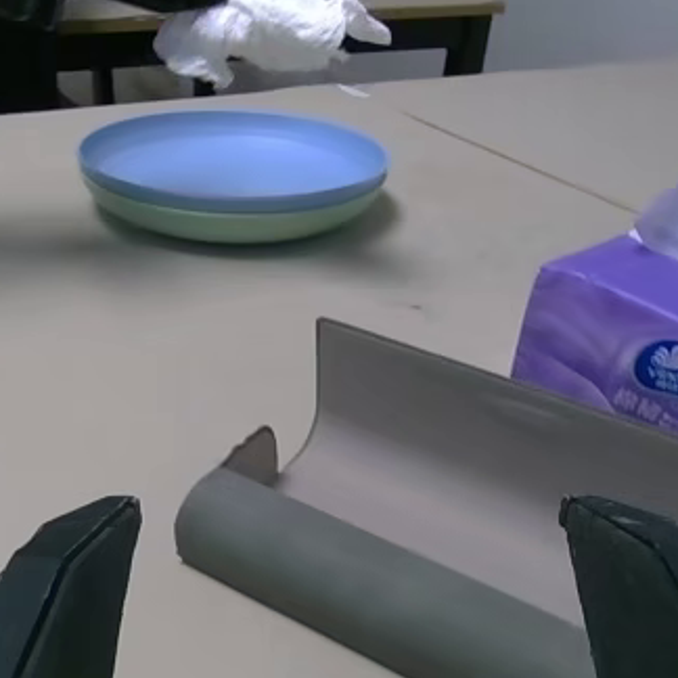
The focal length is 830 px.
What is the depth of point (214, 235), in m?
0.453
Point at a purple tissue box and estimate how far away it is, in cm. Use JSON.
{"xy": [643, 335], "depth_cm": 29.1}
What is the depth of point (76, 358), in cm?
35.8
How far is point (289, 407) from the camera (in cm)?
33.8
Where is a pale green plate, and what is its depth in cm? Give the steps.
Pixel: (212, 227)
Edge pixels: (106, 209), (355, 218)
Apparent span = sqrt((355 - 106)^2 + (218 - 209)^2) = 249 px
True span: about 14.3 cm
Distance = focal length * true span / apparent span = 830 * 14.3 / 249 = 47.7 cm
